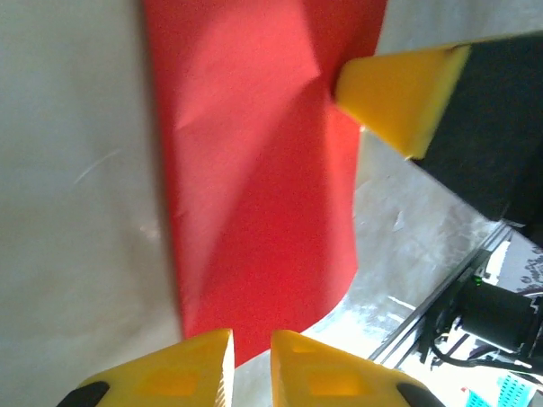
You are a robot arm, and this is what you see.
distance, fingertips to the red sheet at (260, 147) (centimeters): 5.8
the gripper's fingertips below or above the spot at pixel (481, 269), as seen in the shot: below
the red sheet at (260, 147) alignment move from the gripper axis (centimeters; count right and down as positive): 0.2, -4.4
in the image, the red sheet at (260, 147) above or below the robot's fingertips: above
